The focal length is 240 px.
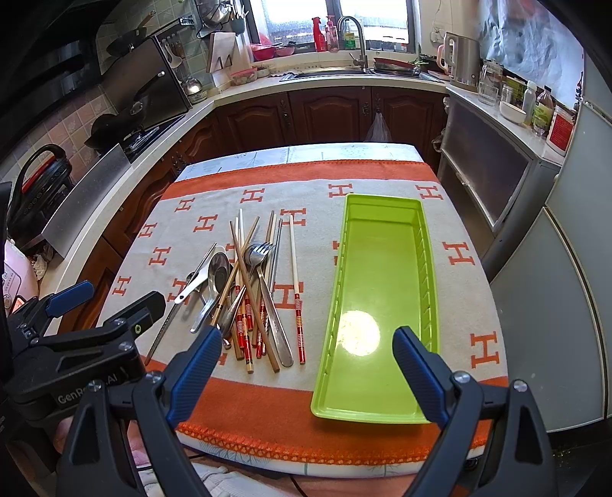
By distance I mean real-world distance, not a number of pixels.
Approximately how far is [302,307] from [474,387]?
9.45 inches

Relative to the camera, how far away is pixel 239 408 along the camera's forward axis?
0.222 metres

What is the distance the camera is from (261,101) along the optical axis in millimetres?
849

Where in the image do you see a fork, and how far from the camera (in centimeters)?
[262, 252], 33.2 centimeters

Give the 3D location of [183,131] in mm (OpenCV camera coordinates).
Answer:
(-445, -475, 662)

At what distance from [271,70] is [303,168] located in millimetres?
1166

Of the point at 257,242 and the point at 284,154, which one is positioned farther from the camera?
the point at 284,154

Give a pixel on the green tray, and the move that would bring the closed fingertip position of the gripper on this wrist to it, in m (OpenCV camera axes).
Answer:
[383,268], offset (0.103, -0.029, 0.178)

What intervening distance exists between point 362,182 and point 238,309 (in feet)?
1.062

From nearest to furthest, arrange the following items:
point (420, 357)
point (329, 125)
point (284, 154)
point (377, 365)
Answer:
point (420, 357), point (377, 365), point (284, 154), point (329, 125)

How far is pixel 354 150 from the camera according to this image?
51.6 cm

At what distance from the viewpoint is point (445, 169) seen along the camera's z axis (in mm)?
936

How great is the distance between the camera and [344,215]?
0.310 metres

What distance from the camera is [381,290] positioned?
0.944 ft

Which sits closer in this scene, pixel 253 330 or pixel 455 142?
pixel 253 330

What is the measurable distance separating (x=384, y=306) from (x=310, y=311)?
9.3 cm

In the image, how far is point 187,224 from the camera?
428 millimetres

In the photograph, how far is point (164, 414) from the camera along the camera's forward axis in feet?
0.182

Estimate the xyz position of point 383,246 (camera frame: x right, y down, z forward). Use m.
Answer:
(0.112, -0.024, 0.328)
